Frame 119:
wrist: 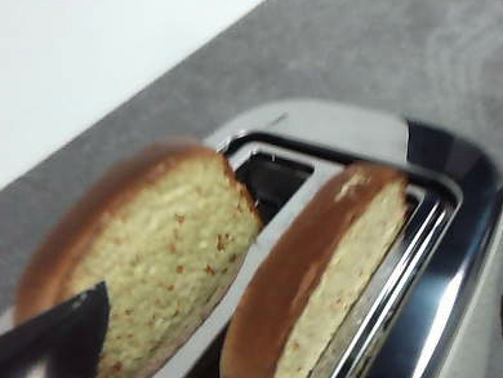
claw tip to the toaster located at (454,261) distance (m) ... 0.107
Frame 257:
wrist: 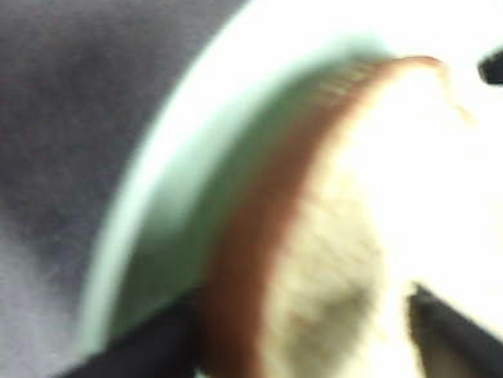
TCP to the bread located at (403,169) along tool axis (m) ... 0.008
